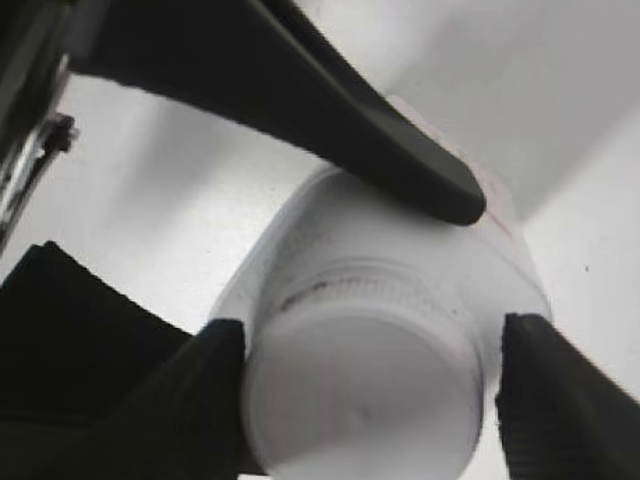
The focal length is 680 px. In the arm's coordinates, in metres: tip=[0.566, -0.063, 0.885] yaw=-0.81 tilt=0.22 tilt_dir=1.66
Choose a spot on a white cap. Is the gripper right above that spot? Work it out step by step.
White cap: at (364, 380)
Where the gripper would land: (374, 369)
Offset right in the image ≈ 0.001 m
Offset up in the image ≈ 0.006 m
Image right, in the arm's axes = (cos(yaw), sin(yaw)) = (cos(-0.81), sin(-0.81)) = (0.689, -0.724)
Image up, in the arm's axes = (-sin(yaw), cos(yaw)) = (0.724, 0.689)
Move = offset right · image right + offset up · image up = 0.001 · (0.689, -0.724) + 0.006 · (0.724, 0.689) = (0.005, 0.003) m
Goal = tip + move = (0.566, -0.063) + (0.005, 0.003) = (0.571, -0.060) m
Length of the move = √(0.005² + 0.003²) = 0.006 m
Lined up (within 0.02 m)? 0.006 < 0.02, so yes
